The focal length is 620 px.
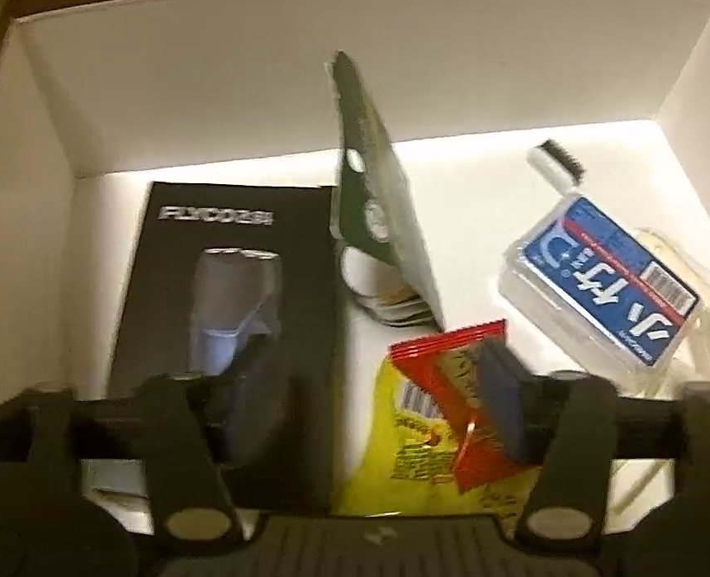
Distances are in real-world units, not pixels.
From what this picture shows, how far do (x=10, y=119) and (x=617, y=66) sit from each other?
0.285 meters

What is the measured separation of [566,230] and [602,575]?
0.216 metres

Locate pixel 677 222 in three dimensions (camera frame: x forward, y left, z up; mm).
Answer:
(297, -173, 31)

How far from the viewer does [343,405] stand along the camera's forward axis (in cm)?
24.3

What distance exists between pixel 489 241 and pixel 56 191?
20.1cm

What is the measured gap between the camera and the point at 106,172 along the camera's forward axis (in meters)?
0.284

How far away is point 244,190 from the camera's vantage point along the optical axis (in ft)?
0.775

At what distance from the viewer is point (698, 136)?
0.296 metres

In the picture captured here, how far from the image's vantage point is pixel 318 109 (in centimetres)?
27.4

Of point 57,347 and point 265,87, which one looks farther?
point 265,87

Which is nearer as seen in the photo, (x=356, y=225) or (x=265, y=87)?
(x=356, y=225)

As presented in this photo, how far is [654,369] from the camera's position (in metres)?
0.227

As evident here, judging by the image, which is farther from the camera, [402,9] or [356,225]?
[402,9]

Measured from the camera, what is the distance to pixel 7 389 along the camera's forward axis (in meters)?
0.172

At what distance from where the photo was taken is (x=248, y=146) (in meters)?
0.288

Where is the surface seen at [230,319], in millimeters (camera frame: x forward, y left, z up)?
(209, 43, -11)

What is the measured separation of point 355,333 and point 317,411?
0.065 m

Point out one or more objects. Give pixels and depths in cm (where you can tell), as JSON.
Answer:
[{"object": "red snack packet", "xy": [456, 375], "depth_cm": 22.5}, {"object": "yellow packet", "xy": [400, 457], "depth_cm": 22.6}, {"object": "white storage box", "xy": [358, 69]}]
